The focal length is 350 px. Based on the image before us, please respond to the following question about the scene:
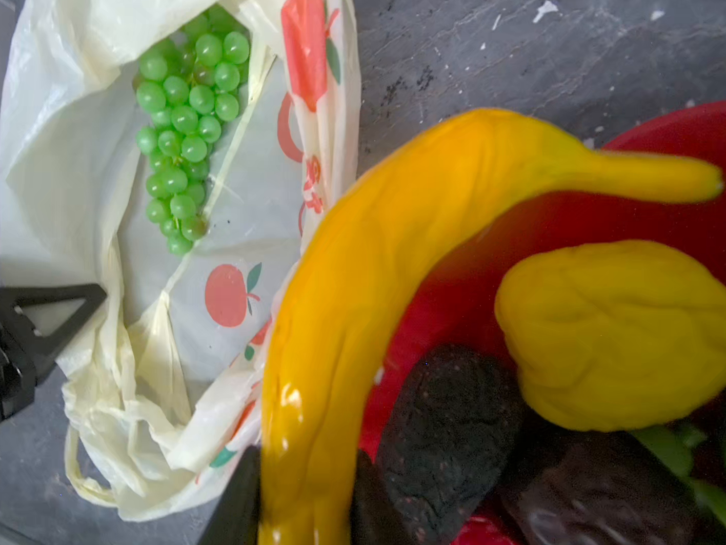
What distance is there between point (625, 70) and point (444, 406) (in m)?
0.172

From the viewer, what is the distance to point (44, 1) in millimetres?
152

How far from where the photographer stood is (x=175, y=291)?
271mm

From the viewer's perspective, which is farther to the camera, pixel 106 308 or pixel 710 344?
pixel 106 308

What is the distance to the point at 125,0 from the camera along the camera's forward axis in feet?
0.527

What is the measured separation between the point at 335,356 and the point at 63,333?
0.268m

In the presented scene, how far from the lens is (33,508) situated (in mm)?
321

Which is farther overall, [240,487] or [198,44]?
[198,44]

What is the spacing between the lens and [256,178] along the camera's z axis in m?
0.252

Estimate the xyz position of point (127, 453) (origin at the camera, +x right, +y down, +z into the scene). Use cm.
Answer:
(-17.6, 12.7, 23.5)

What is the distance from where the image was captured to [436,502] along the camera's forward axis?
0.143 m

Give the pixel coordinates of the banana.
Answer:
(370, 278)

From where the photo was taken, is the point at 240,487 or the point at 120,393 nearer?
the point at 240,487

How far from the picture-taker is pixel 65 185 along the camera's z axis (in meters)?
0.225

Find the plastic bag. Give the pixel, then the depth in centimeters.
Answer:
[66,144], 21.2 centimeters

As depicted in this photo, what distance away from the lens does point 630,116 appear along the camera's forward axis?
184 millimetres

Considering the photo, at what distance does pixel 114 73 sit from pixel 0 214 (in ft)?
0.384

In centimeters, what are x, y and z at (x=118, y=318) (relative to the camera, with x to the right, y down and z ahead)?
(-21.4, 3.8, 27.3)

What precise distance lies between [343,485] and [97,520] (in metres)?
0.364
